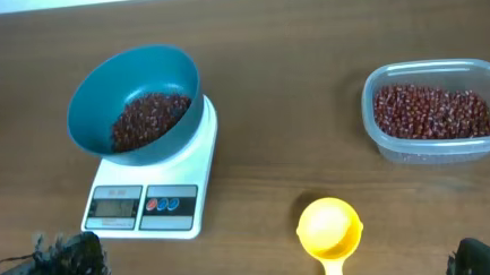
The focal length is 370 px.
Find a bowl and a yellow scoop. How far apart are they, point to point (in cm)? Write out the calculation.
Bowl: at (152, 69), depth: about 50.8 cm
Yellow scoop: at (331, 224), depth: about 39.0 cm
Offset in the image plane: about 29.4 cm
Depth offset = 50.8 - 39.0 = 11.8 cm
Straight-line distance = sqrt(offset in the image plane^2 + depth offset^2) = sqrt(29.4^2 + 11.8^2) = 31.7 cm
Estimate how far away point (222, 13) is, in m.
0.676
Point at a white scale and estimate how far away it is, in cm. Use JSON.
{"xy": [146, 199], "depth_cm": 45.3}
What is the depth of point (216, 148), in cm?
50.4
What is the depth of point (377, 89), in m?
0.444
